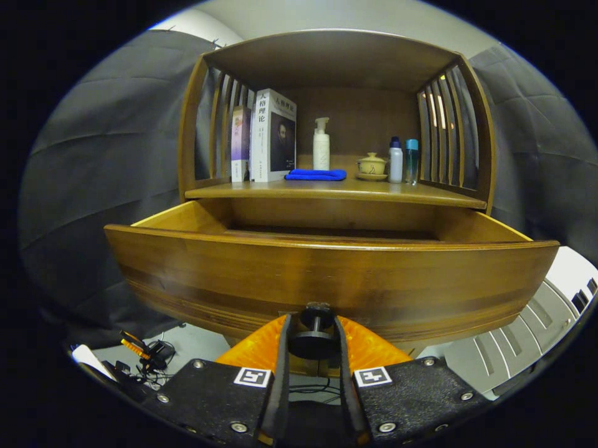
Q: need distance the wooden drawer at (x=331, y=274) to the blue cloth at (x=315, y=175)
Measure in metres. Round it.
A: 0.38 m
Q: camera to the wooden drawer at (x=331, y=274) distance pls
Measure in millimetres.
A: 137 mm
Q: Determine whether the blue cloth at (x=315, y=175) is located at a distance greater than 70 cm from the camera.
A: No
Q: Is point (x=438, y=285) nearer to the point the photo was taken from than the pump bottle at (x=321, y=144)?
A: Yes
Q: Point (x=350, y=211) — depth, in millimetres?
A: 435 mm
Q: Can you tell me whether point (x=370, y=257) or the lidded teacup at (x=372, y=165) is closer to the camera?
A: Point (x=370, y=257)
